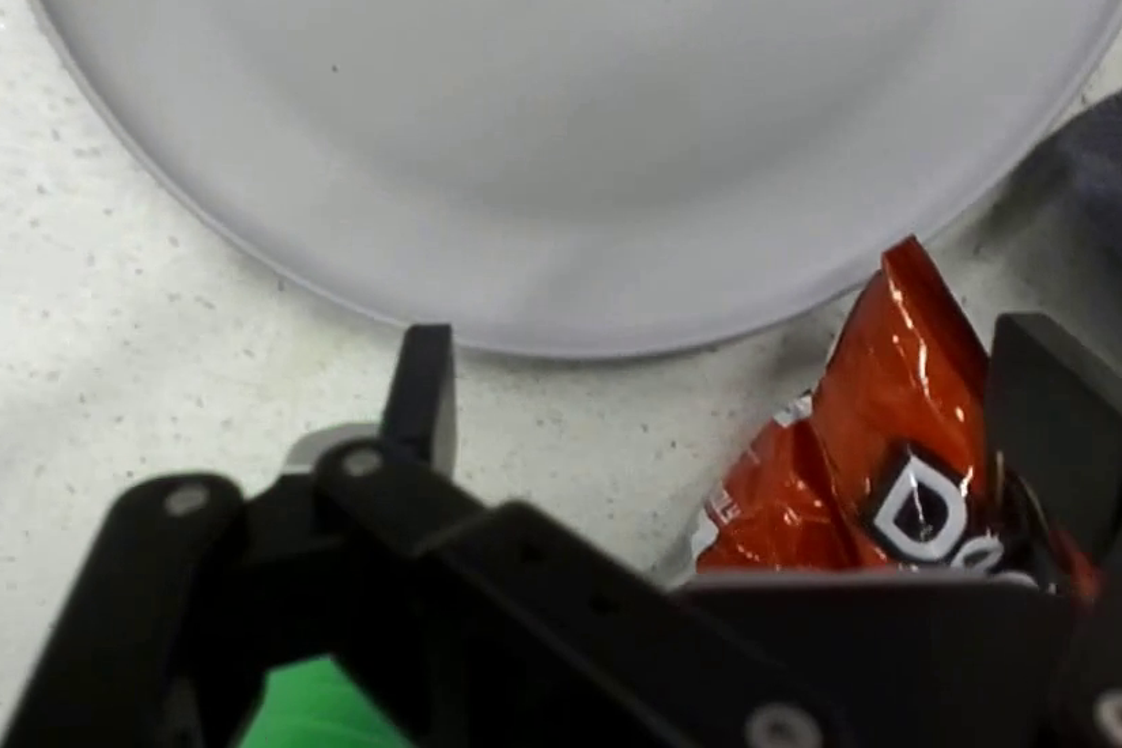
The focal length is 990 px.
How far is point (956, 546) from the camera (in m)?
0.21
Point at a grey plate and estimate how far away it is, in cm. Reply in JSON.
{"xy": [559, 42], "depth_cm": 24.2}
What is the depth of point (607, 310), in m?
0.26
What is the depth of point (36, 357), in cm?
27.5
